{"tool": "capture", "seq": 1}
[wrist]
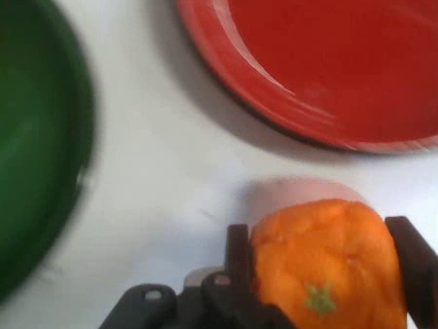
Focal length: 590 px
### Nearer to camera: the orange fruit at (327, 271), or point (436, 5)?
The orange fruit at (327, 271).

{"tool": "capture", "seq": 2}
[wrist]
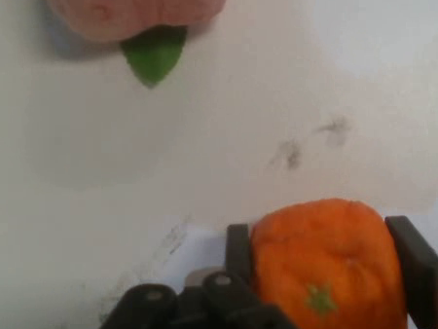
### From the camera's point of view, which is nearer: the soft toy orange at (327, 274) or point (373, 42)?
The soft toy orange at (327, 274).

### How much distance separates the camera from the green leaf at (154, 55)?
226 millimetres.

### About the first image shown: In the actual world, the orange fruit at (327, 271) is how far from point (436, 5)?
260 millimetres.

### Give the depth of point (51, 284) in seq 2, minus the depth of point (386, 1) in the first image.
-137 millimetres.

